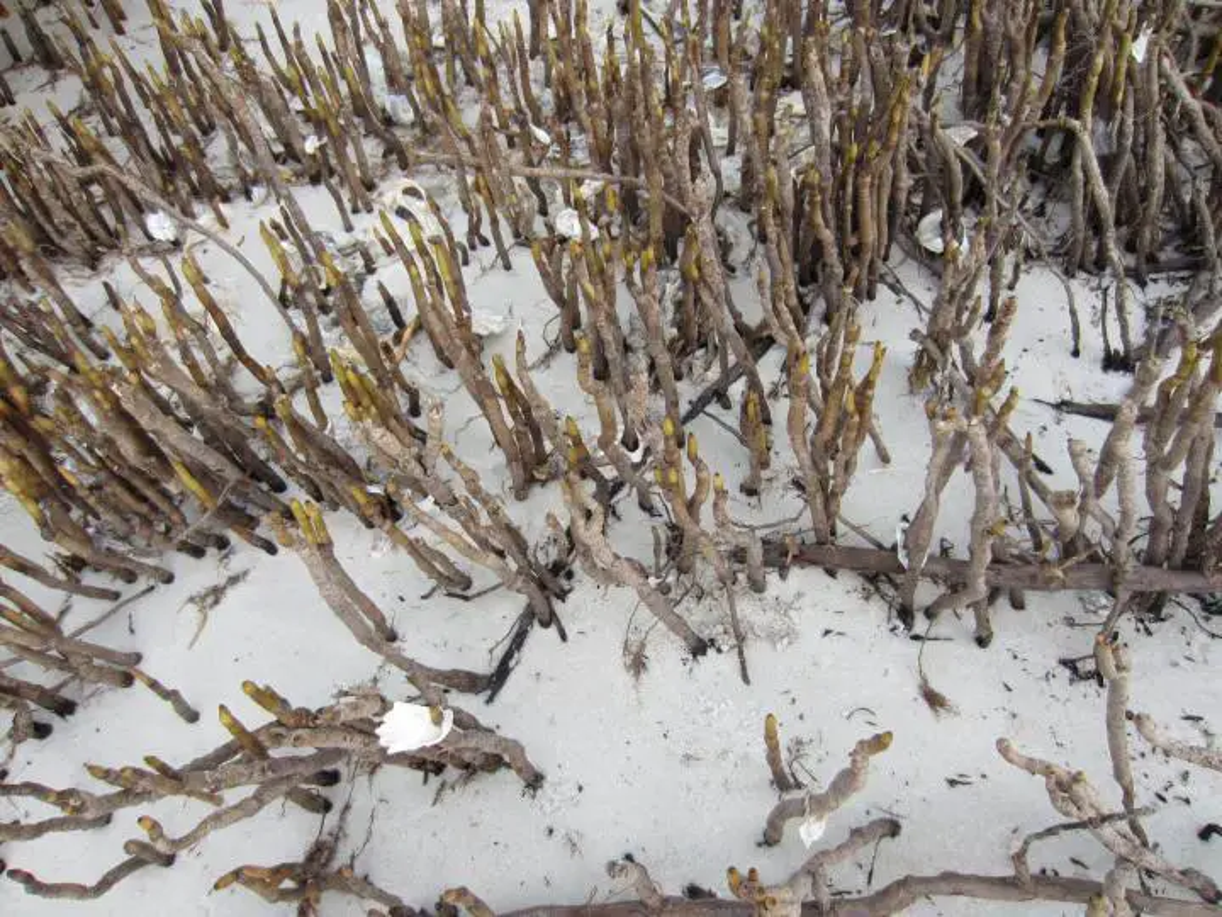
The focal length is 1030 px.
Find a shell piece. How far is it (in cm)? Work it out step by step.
Location: (413, 727)
Endpoints: (377, 734), (452, 719)
Apparent span = √((452 - 377)² + (734 - 719)²) = 76 px
Physical span ≈ 4.7 cm
Distance from the camera = focal length × physical span / apparent span = 1030 × 4.7 / 76 = 63.7 cm
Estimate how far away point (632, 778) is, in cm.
76.9
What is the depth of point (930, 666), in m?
0.789
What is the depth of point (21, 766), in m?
0.851
